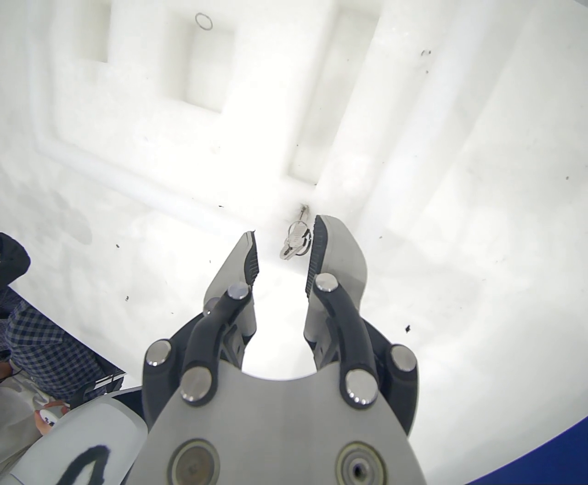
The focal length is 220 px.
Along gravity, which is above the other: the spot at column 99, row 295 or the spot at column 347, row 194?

the spot at column 347, row 194

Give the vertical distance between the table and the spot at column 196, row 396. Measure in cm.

around 14.0 centimetres

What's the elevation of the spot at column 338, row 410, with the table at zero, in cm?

around 13.1 centimetres

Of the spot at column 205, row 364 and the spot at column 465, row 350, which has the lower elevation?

the spot at column 465, row 350

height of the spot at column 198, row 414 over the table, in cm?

around 14.2 centimetres

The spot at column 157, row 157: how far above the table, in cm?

around 3.3 centimetres

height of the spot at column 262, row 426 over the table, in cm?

around 13.9 centimetres

